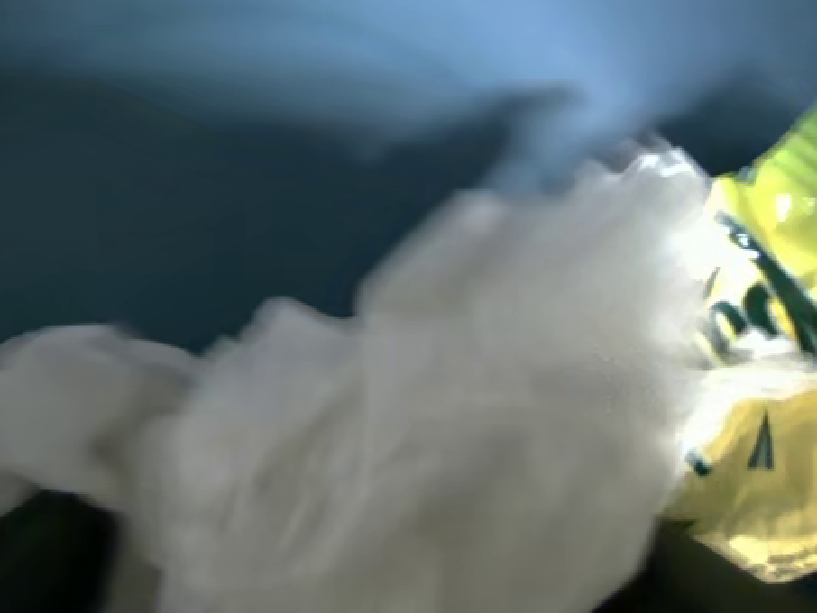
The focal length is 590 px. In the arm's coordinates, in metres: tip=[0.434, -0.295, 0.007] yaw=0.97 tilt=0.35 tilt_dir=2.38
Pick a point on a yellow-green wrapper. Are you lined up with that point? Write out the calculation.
Yellow-green wrapper: at (798, 379)
Where the gripper would land: (327, 496)
Gap right in the picture ≈ 0.083 m
Gap up in the picture ≈ 0.017 m
Picture right, in the arm's axes = (cos(yaw), sin(yaw)) = (cos(0.97), sin(0.97)) = (0.565, 0.825)
Picture up, in the arm's axes = (-sin(yaw), cos(yaw)) = (-0.825, 0.565)
Move = gap right * picture right + gap up * picture up = 0.083 * (0.565, 0.825) + 0.017 * (-0.825, 0.565) = (0.033, 0.078) m
Goal = tip + move = (0.434, -0.295) + (0.033, 0.078) = (0.467, -0.217) m
Length of the move = sqrt(0.033^2 + 0.078^2) = 0.085 m
Lined up (within 0.02 m)? 0.085 >= 0.02, so no
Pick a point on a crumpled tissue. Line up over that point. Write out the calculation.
Crumpled tissue: at (437, 417)
Where the gripper would land: (327, 496)
Gap right in the picture ≈ 0.014 m
Gap up in the picture ≈ 0.019 m
Picture right, in the arm's axes = (cos(yaw), sin(yaw)) = (cos(0.97), sin(0.97)) = (0.565, 0.825)
Picture up, in the arm's axes = (-sin(yaw), cos(yaw)) = (-0.825, 0.565)
Move = gap right * picture right + gap up * picture up = 0.014 * (0.565, 0.825) + 0.019 * (-0.825, 0.565) = (-0.008, 0.022) m
Goal = tip + move = (0.434, -0.295) + (-0.008, 0.022) = (0.426, -0.273) m
Length of the move = sqrt((-0.008)^2 + 0.022^2) = 0.023 m
Lined up before moving (within 0.02 m)? 0.023 >= 0.02, so no
